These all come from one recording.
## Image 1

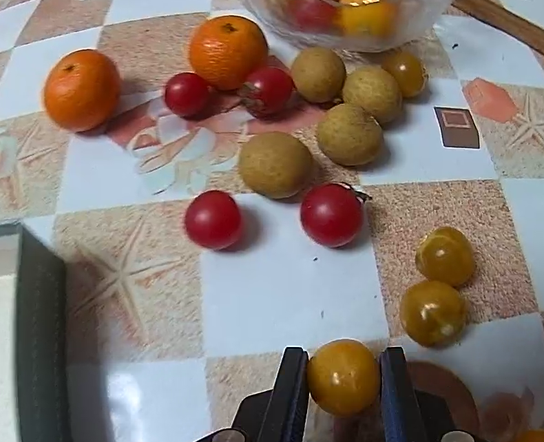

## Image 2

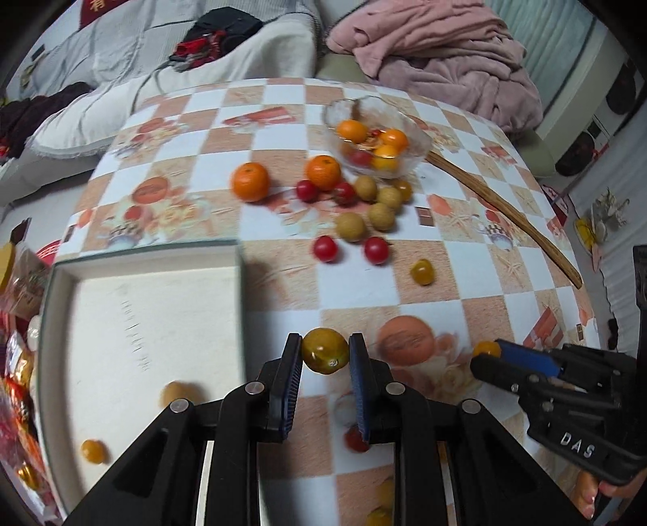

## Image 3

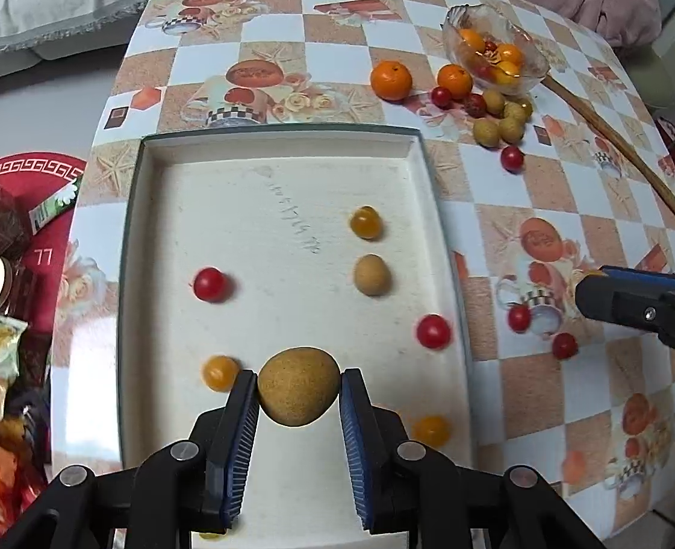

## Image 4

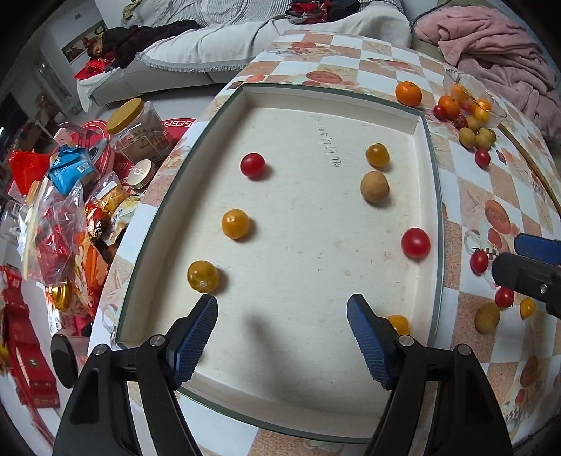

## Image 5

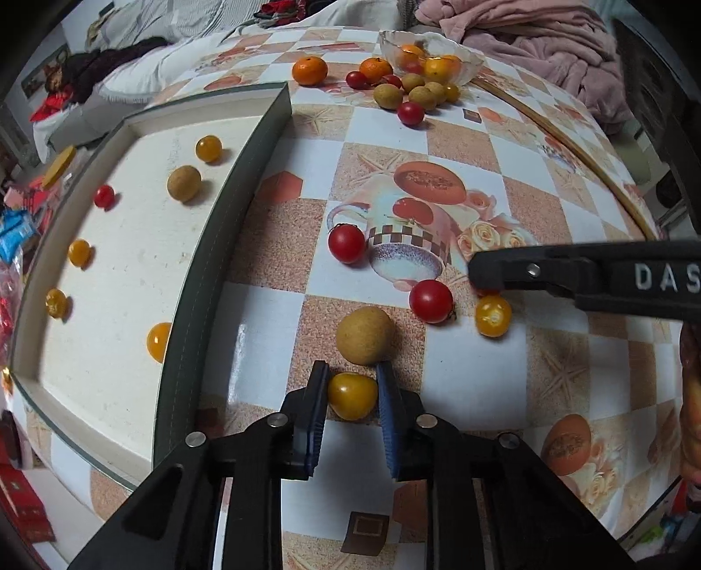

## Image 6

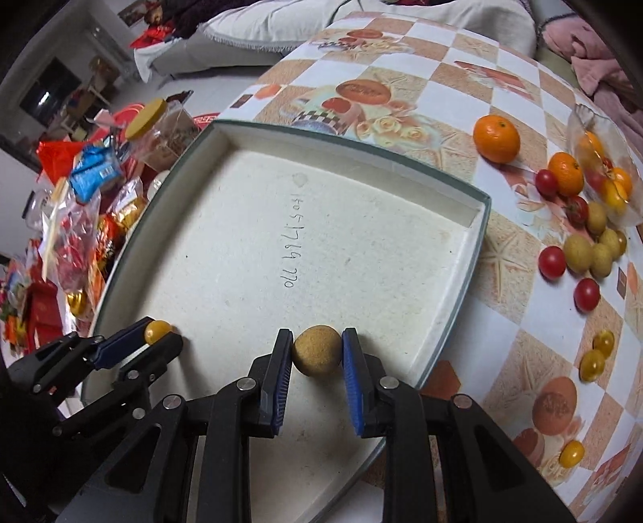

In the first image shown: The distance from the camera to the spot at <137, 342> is 14.4 cm.
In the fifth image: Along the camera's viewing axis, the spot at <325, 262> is 14.9 cm out.
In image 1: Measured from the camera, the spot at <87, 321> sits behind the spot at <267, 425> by 6.6 cm.
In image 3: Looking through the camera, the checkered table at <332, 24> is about 34.7 cm away.
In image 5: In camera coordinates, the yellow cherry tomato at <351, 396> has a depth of 10.6 cm.
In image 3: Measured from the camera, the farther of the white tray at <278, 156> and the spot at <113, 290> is the white tray at <278, 156>.
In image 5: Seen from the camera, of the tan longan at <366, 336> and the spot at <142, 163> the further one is the spot at <142, 163>.
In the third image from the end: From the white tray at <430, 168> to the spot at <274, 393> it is 21.7 cm.
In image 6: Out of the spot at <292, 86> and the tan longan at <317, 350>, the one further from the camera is the spot at <292, 86>.
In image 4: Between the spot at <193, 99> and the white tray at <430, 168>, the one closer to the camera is the white tray at <430, 168>.
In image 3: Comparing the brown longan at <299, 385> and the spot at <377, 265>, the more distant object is the spot at <377, 265>.
